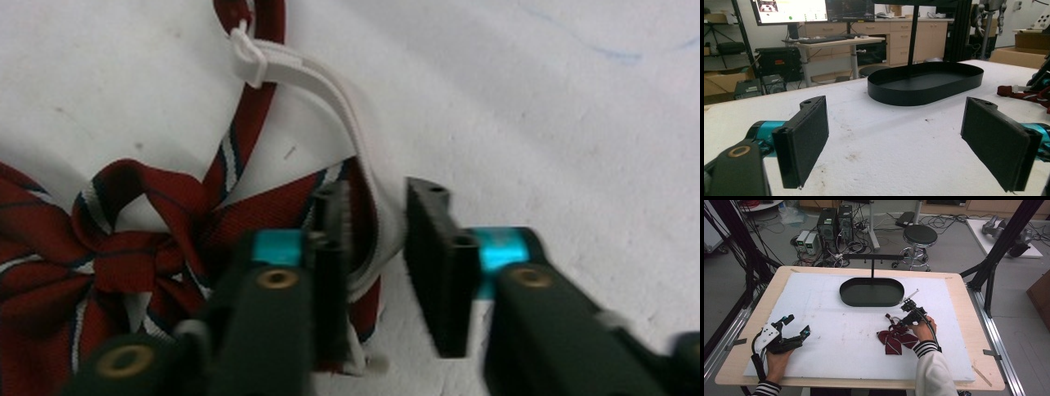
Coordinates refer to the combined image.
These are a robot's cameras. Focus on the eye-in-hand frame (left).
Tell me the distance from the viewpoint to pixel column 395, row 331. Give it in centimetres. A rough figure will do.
11 centimetres

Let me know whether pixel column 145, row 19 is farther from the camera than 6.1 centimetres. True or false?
True

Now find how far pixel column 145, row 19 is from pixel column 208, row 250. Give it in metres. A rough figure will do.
0.08 metres

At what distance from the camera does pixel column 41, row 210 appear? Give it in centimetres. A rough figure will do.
10 centimetres

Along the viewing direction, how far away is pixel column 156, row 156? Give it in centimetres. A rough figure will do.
12 centimetres

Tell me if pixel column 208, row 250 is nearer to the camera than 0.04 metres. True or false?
False

